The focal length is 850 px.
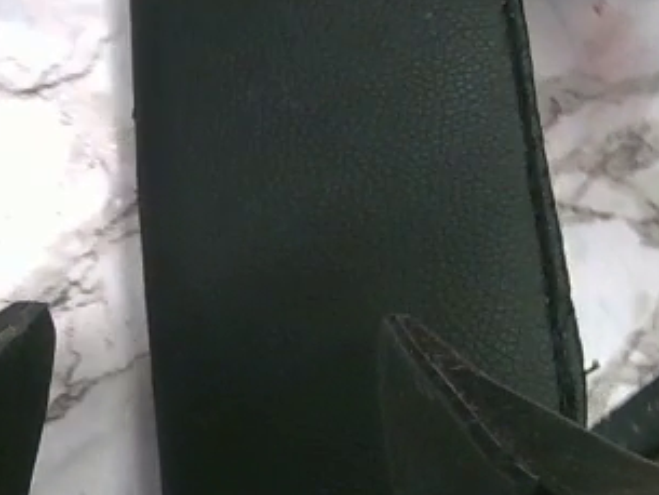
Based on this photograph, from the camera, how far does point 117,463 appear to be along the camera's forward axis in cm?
18.8

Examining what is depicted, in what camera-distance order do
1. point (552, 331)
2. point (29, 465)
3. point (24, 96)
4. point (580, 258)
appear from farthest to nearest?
point (580, 258), point (24, 96), point (552, 331), point (29, 465)

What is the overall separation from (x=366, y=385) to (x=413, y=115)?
0.056m

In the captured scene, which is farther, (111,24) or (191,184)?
(111,24)

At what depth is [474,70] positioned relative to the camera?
0.177 meters

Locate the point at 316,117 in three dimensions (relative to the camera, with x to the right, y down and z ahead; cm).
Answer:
(-0.3, -2.7, 17.8)

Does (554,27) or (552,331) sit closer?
(552,331)

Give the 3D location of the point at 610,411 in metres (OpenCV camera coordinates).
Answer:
(0.080, 0.047, 0.253)

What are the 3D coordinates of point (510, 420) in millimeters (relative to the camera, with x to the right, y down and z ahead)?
(20, 19, 98)

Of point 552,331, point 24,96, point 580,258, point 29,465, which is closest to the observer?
point 29,465

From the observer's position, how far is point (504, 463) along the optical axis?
3.37 inches

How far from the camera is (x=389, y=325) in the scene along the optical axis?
0.473 feet

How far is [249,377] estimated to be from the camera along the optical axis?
172 millimetres

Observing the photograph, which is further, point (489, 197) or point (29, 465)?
point (489, 197)

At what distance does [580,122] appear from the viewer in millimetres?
266

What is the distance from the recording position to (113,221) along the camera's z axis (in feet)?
0.644

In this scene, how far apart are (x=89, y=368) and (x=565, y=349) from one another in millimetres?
102

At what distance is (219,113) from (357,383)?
0.064 m

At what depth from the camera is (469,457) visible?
93mm

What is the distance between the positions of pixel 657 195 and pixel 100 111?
0.176m

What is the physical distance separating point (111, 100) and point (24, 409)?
3.70 inches

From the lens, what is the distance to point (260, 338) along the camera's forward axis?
17.3 centimetres
